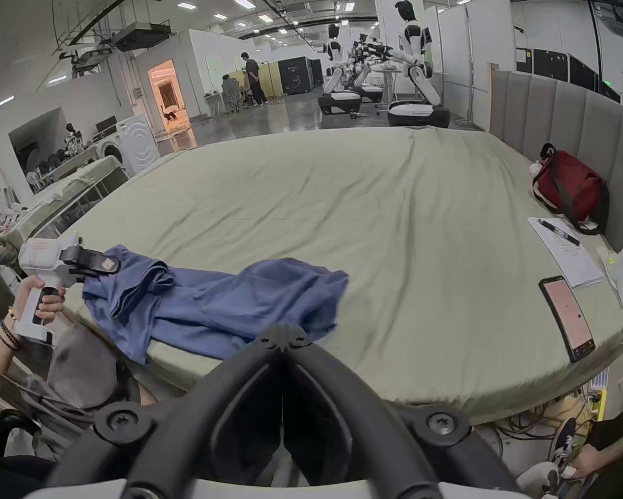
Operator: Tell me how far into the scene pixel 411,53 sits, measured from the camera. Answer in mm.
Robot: I'd say 1616 millimetres.
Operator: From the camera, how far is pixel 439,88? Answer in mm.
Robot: The camera is 3053 millimetres from pixel 439,88.
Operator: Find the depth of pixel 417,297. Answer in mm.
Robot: Pixel 417,297 sits about 319 millimetres away.
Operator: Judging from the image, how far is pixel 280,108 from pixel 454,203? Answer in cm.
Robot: Close to 566.8 centimetres.
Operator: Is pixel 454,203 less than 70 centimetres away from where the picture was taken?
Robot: Yes.
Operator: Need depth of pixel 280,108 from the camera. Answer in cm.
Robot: I'd say 493.6 centimetres.
